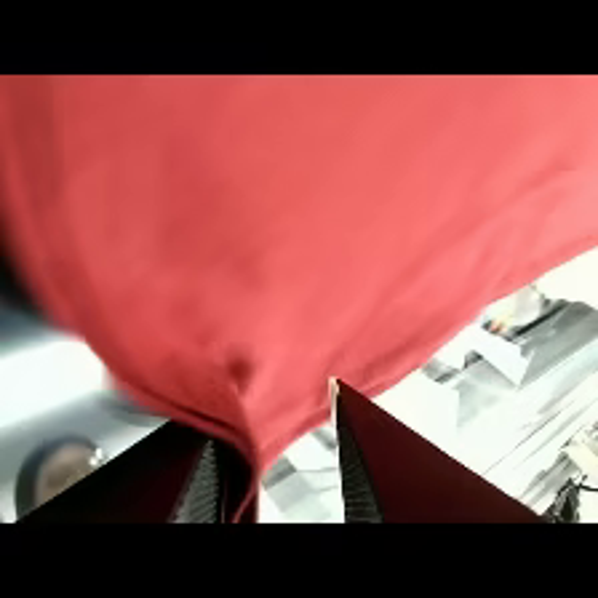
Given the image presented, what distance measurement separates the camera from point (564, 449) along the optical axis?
0.543 meters

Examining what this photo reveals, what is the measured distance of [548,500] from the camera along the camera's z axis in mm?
651

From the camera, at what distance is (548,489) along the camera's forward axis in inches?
25.62
